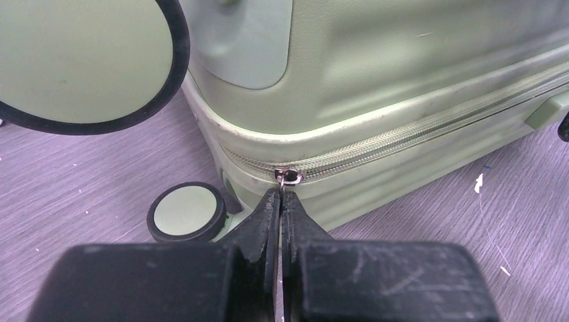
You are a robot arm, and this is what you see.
The depth of the point at (290, 45) is 10 centimeters.
The point at (229, 202) and the point at (290, 45) are 19 centimeters apart.
From the viewpoint of this photo, the point at (289, 178) is 14 centimeters away.
Of the point at (452, 285) and the point at (207, 173), the shallower in depth is the point at (452, 285).
The point at (322, 115) has a depth from the camera of 13 centimeters.
The point at (322, 115) and the point at (271, 63) are 3 centimeters apart.
Of the point at (271, 63) and the point at (229, 202), the more remote from the camera is the point at (229, 202).
